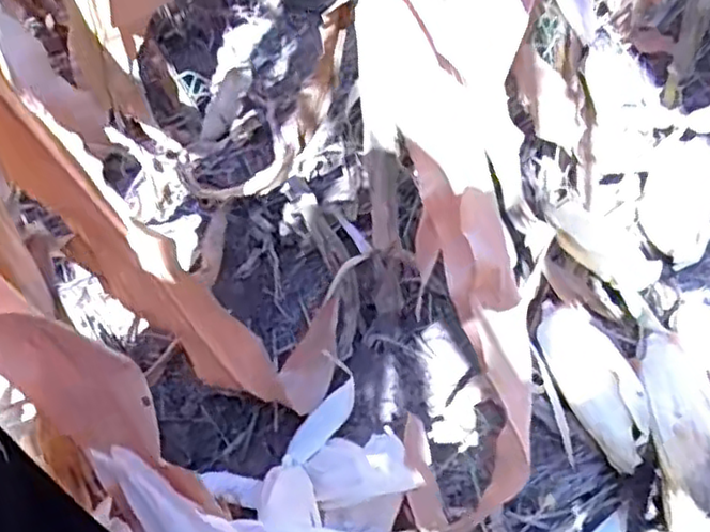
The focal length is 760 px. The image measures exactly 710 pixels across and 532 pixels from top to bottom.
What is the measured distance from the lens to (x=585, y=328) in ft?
2.686

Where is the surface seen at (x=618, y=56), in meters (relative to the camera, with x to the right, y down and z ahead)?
(0.402, -0.320, 1.151)

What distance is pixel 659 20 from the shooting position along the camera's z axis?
117.9 centimetres

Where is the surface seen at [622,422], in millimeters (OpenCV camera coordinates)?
(265, 155, 748)

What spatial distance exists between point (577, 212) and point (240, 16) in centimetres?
81.1

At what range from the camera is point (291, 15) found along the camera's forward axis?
1.448 m

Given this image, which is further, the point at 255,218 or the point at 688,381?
the point at 255,218

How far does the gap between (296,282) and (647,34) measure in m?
0.673

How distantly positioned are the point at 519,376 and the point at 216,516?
0.856ft

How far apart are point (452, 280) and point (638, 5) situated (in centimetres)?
70.7

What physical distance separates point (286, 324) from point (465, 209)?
18.03 inches

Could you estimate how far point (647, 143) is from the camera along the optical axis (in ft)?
3.601

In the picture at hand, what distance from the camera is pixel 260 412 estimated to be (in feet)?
2.912

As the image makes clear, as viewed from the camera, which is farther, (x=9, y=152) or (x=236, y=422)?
(x=236, y=422)

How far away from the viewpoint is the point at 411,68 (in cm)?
62.6

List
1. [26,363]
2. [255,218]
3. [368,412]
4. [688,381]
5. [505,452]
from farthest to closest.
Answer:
[255,218] > [368,412] > [688,381] > [505,452] > [26,363]

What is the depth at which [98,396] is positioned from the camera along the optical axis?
1.733 feet

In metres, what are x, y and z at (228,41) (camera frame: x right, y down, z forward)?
(-0.233, -0.414, 1.394)

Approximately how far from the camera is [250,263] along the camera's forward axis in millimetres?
957

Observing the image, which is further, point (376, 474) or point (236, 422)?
point (236, 422)

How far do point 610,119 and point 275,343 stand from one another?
586 mm

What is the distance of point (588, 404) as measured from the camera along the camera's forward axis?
76.9cm

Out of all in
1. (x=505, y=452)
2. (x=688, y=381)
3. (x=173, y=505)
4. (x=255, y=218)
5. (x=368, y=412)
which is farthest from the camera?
(x=255, y=218)
